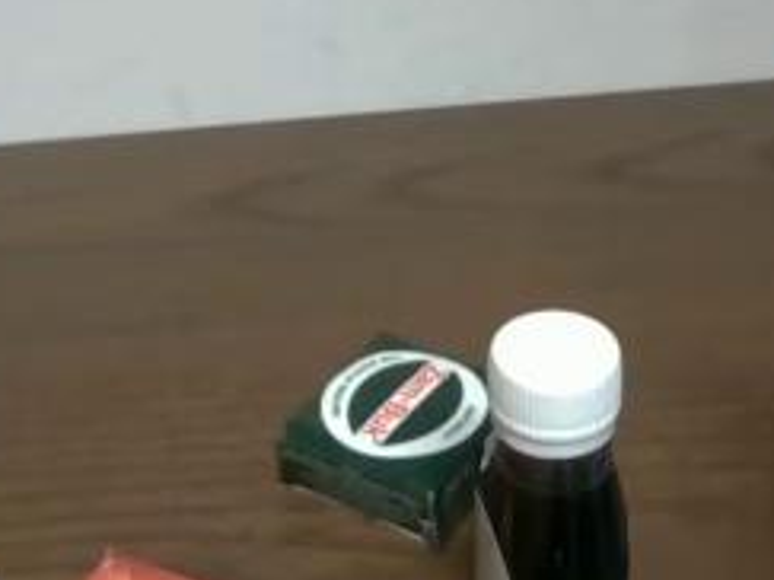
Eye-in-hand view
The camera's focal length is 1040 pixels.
In reality, the white cap is 0.028 m wide.
The small green box appears at a camera distance of 0.334 m.
The white cap appears at a camera distance of 0.226 m.
